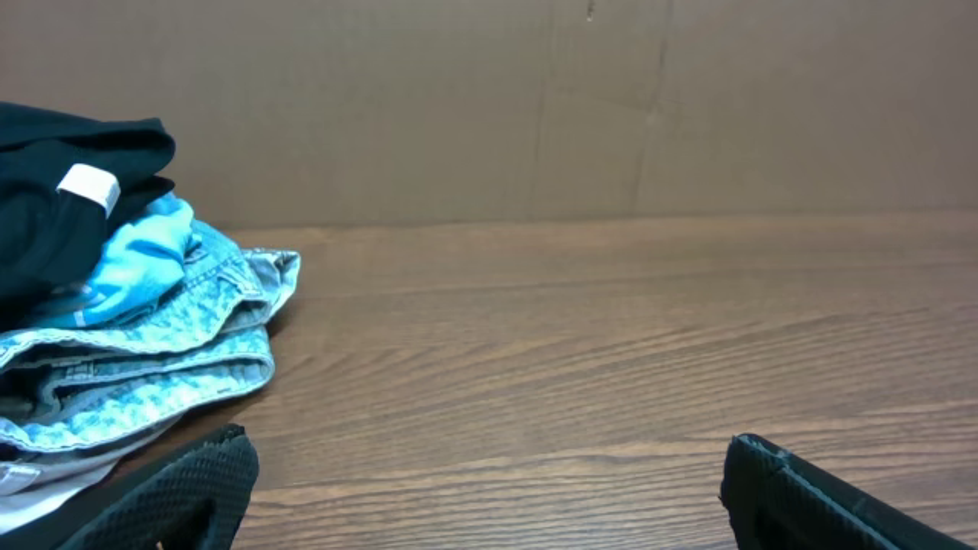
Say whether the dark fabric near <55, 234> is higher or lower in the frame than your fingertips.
higher

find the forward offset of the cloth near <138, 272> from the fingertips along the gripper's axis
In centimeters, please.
20.8 cm

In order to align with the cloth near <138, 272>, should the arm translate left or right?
left

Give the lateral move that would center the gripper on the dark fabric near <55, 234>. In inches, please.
left by 9.9 in

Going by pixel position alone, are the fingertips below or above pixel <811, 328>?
below

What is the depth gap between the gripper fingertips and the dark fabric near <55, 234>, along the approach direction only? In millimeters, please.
194 mm

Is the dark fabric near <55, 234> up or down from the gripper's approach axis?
down

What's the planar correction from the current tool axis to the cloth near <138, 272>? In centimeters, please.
left by 22.2 cm, down by 6.2 cm

